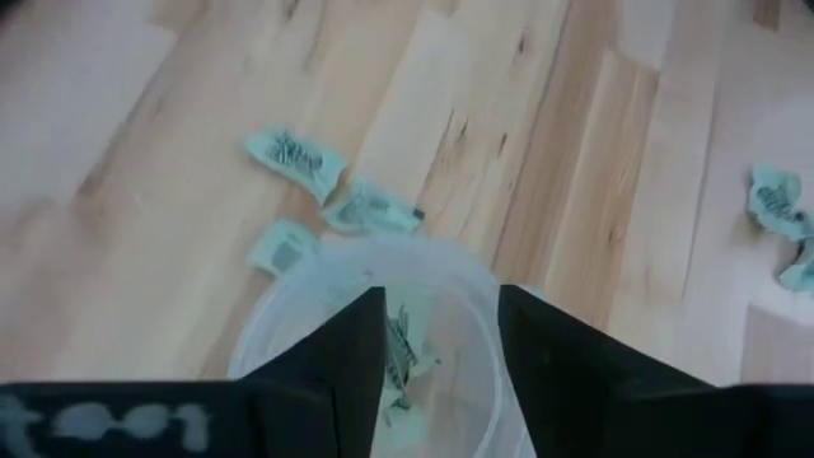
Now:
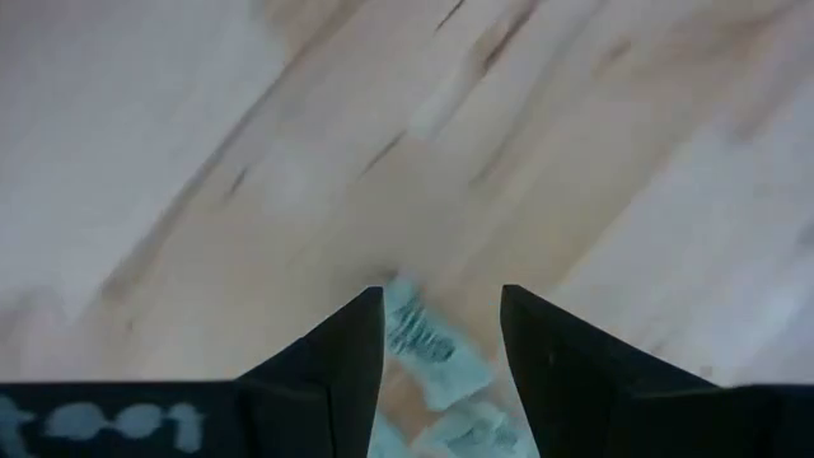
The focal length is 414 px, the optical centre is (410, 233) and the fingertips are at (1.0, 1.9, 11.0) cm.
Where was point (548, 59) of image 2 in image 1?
[322, 3]
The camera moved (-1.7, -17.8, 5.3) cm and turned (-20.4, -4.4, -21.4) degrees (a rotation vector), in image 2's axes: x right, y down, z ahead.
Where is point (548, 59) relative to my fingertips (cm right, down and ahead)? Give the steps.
Match in image 1: (322, 3)
Lens distortion: small
With the camera's turn undone = (322, 3) rotated by (20.4, 4.4, 21.4) degrees = (484, -264)
Parallax in y = -264 - 59 = -323 px
Pixels from centre = -264 - 233 = -497 px
Depth = (focal length · move down - pixels from centre · move ahead) / parallax = (414 · (-17.8) - (-497) · 5.3) / (-323) = (-7369.2 - (-2634.1)) / (-323) = -4735.1 / (-323) = 14.7 cm
Right of the camera ≈ 5.0 cm
Down from the camera ≈ -6.3 cm
Offset = (right, down, depth) - fingertips = (5.0, -6.3, 14.7) - (1.0, 1.9, 11.0) = (4.0, -8.2, 3.7) cm
Would the fingertips close on that exact spot? no
